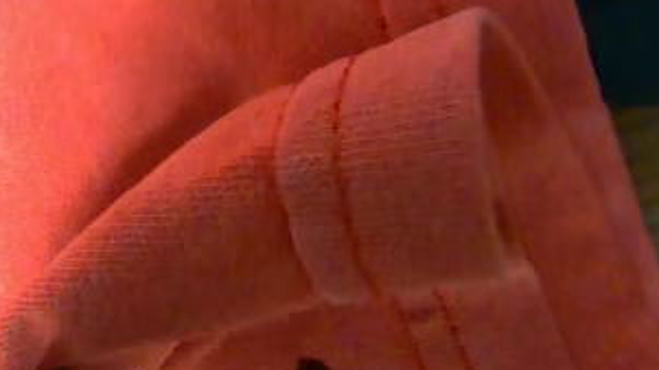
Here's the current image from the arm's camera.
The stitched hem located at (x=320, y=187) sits 9 centimetres from the camera.
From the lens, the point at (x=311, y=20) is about 10 centimetres away.
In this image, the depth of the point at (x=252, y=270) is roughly 9 centimetres.
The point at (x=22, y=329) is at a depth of 9 centimetres.
